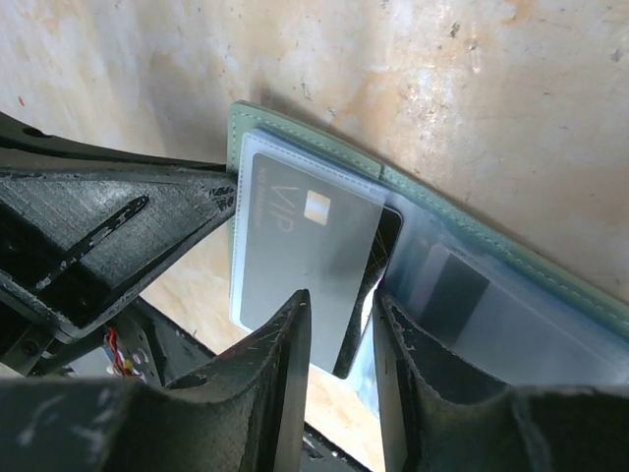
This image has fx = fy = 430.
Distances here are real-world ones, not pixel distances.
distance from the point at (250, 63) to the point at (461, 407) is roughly 14 cm
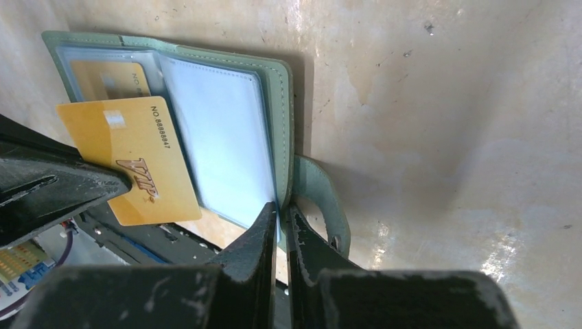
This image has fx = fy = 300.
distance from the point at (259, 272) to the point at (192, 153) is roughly 11 cm
